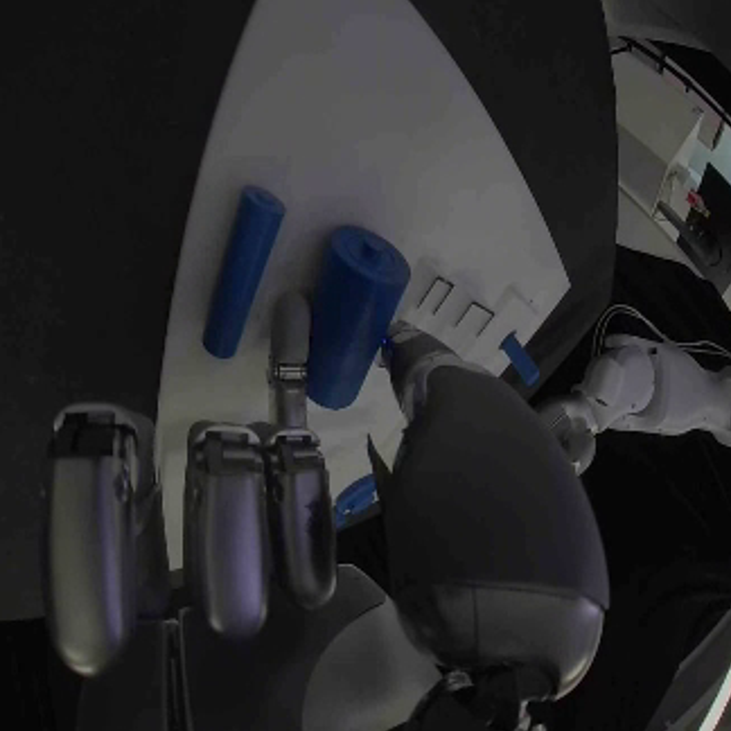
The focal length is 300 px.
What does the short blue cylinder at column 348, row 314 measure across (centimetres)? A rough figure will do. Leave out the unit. 3
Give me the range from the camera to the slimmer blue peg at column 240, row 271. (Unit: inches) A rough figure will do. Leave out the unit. 3
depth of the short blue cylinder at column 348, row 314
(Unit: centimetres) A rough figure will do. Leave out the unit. 11
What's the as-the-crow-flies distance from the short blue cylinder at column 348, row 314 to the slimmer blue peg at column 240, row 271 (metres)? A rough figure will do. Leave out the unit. 0.04
